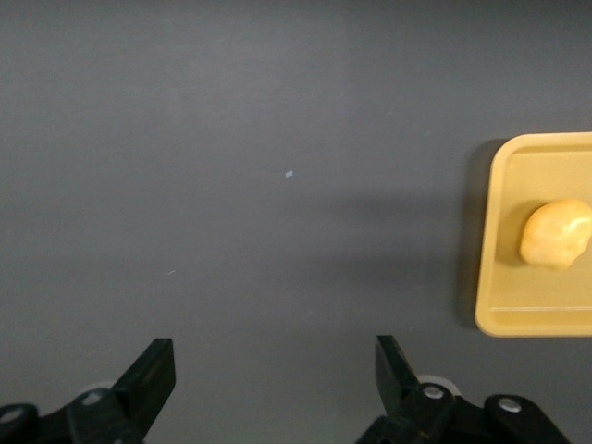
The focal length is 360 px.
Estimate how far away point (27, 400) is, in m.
0.585
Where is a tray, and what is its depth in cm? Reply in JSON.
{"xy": [527, 306], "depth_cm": 49.2}
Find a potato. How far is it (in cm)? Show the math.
Position in the image: (555, 234)
Opposite edges: (555, 201), (555, 269)
Apparent span = 269 - 201 = 68 px
Physical span: about 8.2 cm
Distance = focal length * physical span / apparent span = 360 * 8.2 / 68 = 43.4 cm
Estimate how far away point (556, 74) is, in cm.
41.2
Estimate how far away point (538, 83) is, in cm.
41.6
